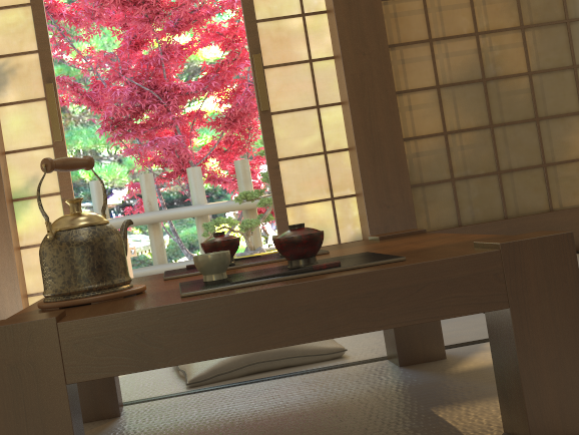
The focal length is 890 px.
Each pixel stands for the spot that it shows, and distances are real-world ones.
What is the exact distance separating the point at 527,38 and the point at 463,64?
38cm

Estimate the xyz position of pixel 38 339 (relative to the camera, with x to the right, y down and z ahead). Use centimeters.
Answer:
(-40, 19, 140)

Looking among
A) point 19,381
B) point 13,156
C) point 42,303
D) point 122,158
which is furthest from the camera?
point 122,158

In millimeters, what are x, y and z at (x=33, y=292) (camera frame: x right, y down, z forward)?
(-1330, 388, 4568)

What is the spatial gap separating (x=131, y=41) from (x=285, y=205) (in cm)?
386

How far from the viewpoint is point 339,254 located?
2.05m

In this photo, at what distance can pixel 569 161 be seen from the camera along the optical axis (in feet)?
15.9

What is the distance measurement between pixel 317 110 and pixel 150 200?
277 cm

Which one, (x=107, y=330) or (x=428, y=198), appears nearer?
(x=107, y=330)

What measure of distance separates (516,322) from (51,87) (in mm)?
3532

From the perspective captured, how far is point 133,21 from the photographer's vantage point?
7.23m

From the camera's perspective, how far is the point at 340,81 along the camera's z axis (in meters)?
4.71

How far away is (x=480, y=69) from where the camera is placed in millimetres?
4783

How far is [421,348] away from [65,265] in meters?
1.06

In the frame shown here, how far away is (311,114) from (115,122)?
337 centimetres

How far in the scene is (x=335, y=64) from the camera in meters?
4.77

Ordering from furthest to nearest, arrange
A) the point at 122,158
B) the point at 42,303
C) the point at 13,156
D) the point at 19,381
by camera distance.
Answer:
the point at 122,158 → the point at 13,156 → the point at 42,303 → the point at 19,381

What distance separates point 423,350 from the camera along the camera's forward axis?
2380 mm

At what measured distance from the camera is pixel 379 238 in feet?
7.76

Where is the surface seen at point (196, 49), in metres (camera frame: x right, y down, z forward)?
(-0.94, -1.71, 8.99)

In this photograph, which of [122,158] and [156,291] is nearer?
[156,291]

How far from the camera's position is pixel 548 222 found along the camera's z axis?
4.77 m

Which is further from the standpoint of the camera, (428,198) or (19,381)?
(428,198)
